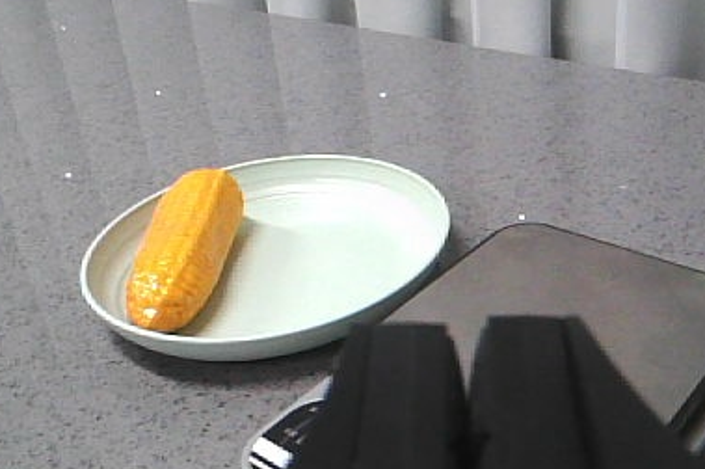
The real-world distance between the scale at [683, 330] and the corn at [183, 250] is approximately 0.26 m.
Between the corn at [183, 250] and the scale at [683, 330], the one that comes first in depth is the scale.
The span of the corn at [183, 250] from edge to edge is 0.05 m.
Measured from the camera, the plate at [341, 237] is 0.54 m away.
